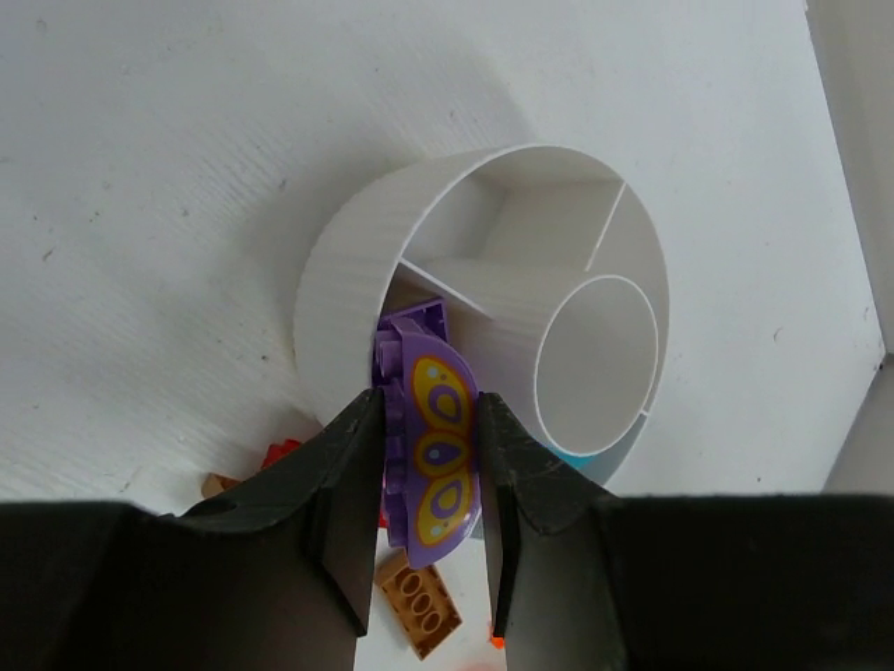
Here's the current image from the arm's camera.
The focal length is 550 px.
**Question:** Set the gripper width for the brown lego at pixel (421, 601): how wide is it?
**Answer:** I'd put it at 3.1 centimetres.

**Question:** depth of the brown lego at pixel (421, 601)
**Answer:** Its depth is about 30.0 centimetres.

